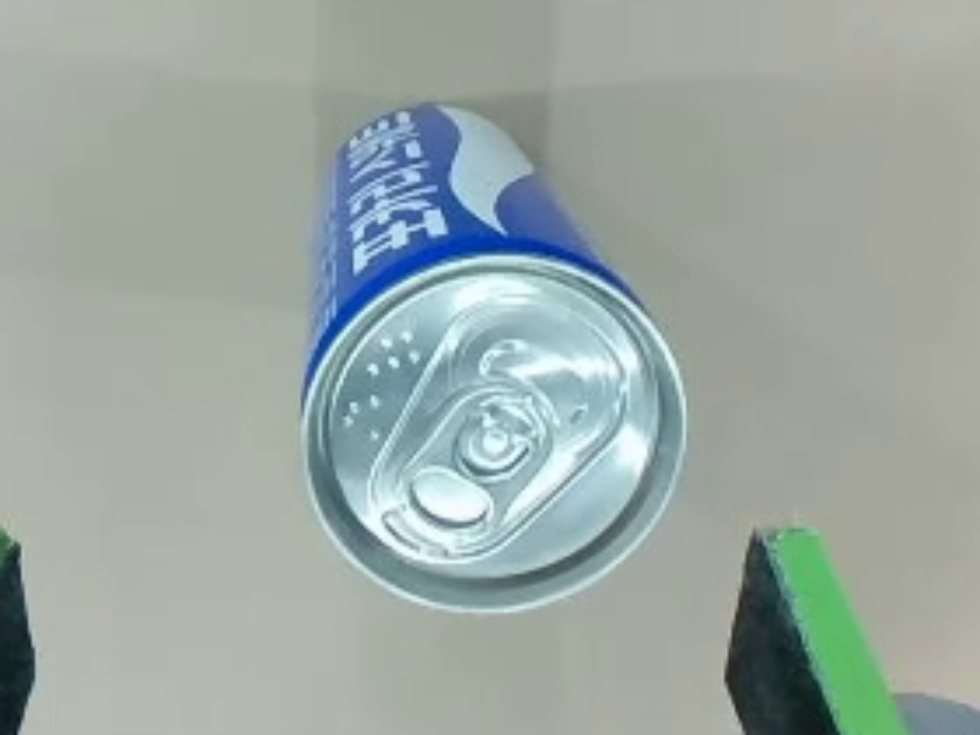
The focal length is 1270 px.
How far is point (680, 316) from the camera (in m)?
0.302
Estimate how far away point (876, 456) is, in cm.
31.4
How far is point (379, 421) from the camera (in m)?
0.168
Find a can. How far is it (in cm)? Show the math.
Location: (488, 404)
Edge pixels: (309, 358), (670, 358)
Size in the image = 670 − 309 = 361 px
Real size ≈ 4.8 cm
Depth = focal length × real size ÷ size in the image = 1270 × 4.8 ÷ 361 = 16.9 cm
